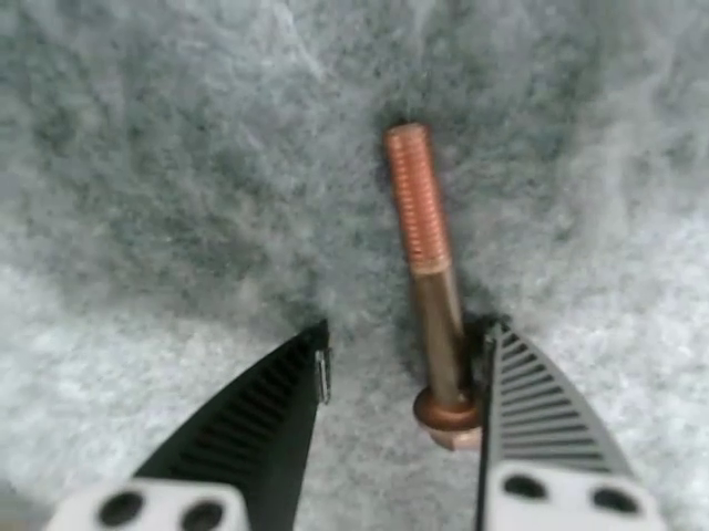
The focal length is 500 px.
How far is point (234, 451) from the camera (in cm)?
8.8
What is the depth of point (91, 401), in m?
0.125
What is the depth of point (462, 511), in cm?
14.2
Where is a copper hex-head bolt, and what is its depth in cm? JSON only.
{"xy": [444, 408], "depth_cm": 11.1}
